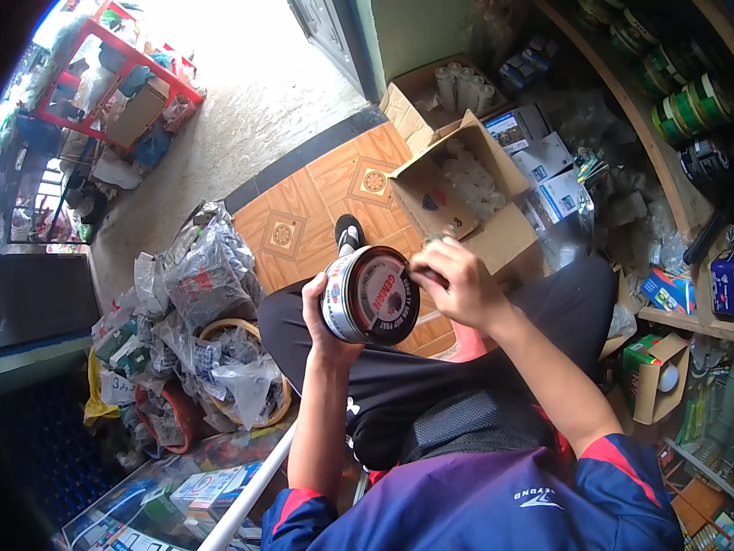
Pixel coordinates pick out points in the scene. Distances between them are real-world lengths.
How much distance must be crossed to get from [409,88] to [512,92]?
1.065 feet

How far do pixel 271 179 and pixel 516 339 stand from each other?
40.86 inches

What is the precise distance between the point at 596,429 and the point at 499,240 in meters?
0.53

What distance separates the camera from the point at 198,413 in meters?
1.09

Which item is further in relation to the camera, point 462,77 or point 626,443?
point 462,77

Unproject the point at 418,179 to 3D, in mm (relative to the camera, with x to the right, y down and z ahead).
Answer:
(132, -250, 700)

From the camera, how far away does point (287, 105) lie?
1.07 m

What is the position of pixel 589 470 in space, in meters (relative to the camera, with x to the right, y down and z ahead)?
(0.236, 0.219, 0.180)

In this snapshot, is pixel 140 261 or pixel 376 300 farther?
pixel 140 261

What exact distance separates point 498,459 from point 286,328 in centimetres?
38.1

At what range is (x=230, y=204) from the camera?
1070 millimetres

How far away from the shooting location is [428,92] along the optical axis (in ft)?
2.58

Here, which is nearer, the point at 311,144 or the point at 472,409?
the point at 472,409

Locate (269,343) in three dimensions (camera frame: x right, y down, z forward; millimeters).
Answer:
(-177, 122, 478)

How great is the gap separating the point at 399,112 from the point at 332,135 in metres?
0.32

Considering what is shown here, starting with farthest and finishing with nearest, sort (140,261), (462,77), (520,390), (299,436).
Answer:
(140,261) > (462,77) > (520,390) > (299,436)

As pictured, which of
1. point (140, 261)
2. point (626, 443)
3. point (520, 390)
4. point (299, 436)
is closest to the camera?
point (626, 443)

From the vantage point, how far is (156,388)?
3.093 ft

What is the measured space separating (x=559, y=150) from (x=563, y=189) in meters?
0.12

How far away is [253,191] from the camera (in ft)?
3.44

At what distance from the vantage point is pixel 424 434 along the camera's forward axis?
0.35 m

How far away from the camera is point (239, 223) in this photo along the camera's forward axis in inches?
41.71

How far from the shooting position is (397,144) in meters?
0.95
